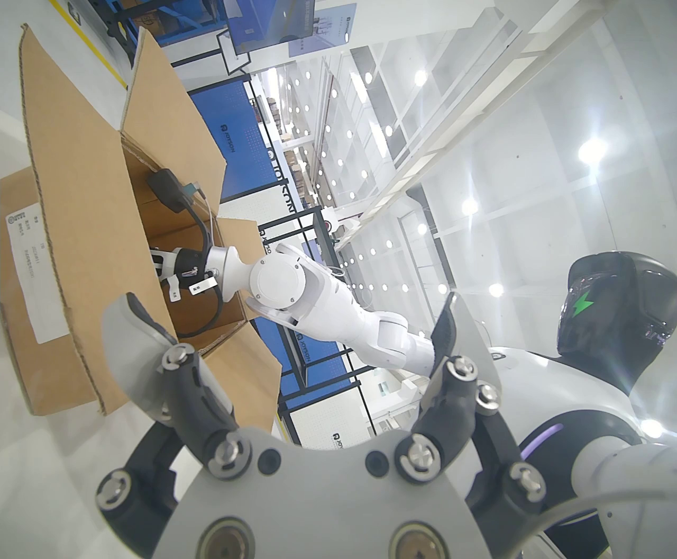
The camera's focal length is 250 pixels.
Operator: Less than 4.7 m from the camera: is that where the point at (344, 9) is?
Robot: Yes.
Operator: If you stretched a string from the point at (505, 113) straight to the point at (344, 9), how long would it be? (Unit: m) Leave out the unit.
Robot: 3.22
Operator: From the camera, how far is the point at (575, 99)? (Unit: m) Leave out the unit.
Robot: 3.24
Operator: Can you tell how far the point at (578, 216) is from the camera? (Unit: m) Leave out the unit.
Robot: 3.54
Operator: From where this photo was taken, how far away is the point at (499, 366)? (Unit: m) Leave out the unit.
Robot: 0.42
